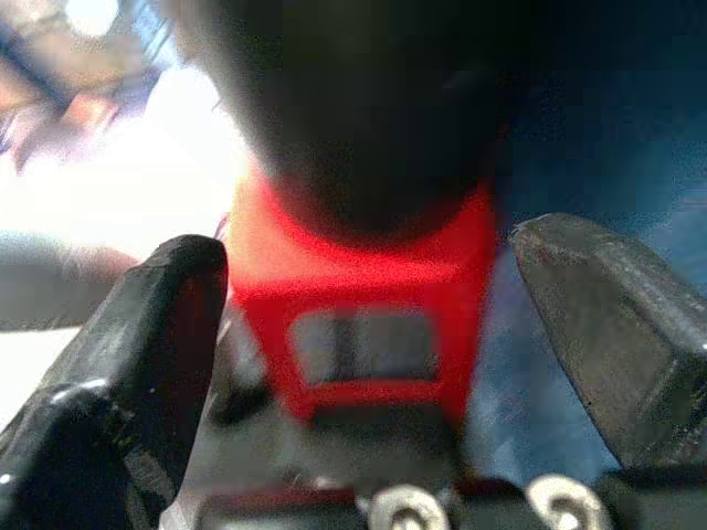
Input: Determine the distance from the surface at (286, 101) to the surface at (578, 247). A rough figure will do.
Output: 208 millimeters.
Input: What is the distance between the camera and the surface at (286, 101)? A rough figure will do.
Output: 251 millimeters.
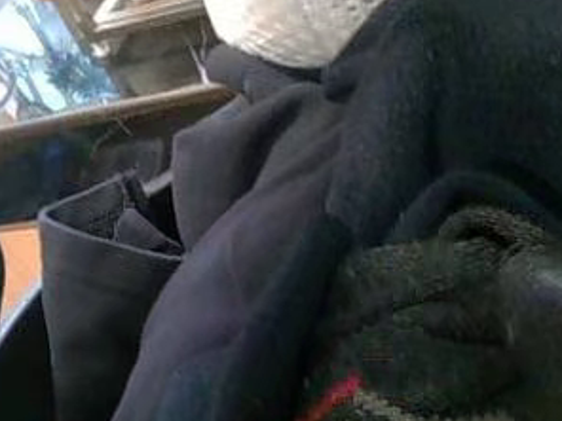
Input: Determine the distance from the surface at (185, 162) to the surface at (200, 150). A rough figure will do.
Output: 9 millimeters.
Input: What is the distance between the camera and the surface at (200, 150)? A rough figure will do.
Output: 300 millimeters.
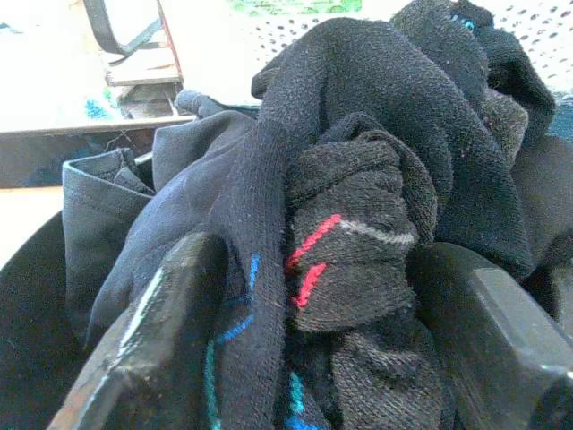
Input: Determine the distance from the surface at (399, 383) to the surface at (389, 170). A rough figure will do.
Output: 49 millimeters.
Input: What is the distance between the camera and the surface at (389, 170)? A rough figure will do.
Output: 93 millimeters.
